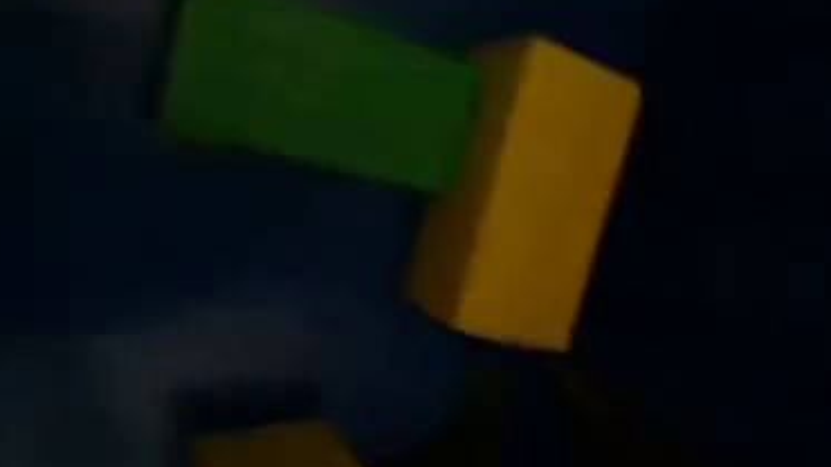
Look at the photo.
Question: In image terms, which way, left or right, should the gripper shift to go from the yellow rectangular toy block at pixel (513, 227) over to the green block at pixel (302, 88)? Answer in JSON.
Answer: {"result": "left"}

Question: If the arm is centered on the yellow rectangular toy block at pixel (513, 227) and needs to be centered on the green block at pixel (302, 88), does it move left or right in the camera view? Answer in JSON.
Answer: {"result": "left"}

